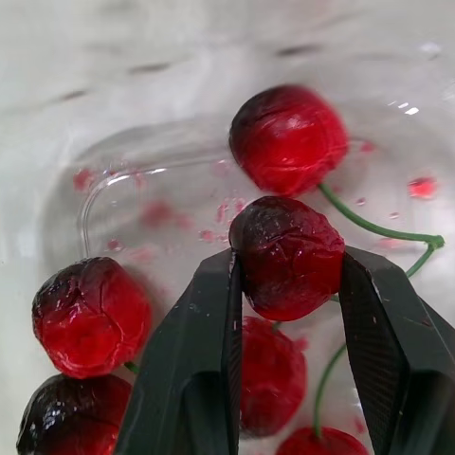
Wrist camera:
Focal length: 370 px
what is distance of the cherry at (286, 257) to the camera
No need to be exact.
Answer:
3 in.
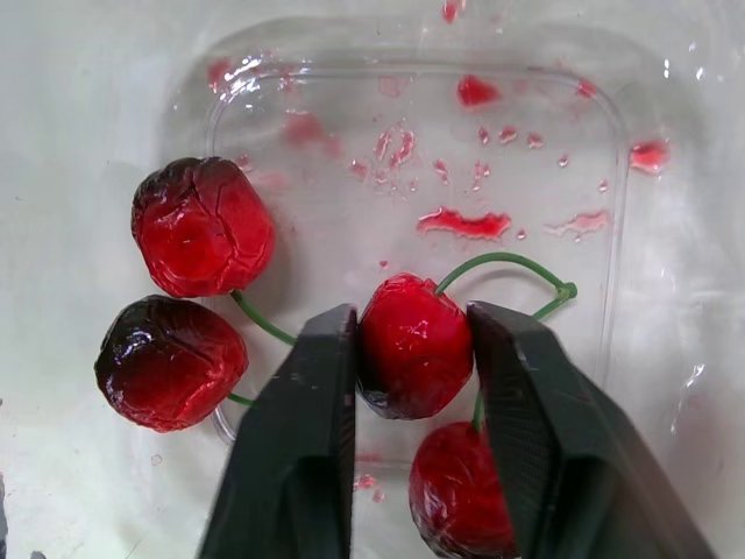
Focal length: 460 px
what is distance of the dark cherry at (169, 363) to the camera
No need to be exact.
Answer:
4 in.
